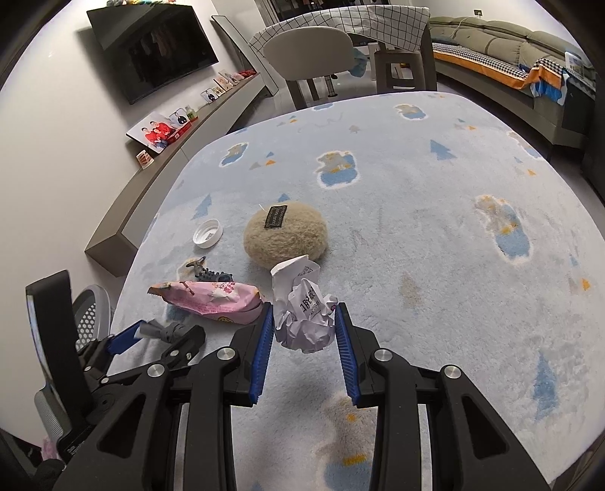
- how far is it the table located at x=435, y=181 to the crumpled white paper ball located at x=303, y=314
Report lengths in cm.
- 21.4 cm.
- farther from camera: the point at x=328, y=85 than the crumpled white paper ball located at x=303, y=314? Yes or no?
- Yes.
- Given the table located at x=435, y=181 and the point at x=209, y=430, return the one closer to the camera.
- The point at x=209, y=430.
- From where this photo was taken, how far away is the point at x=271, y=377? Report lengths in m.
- 0.157 m.
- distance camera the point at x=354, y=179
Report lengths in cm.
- 25.8 cm.
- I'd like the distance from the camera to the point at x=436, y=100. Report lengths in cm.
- 34.9 cm.
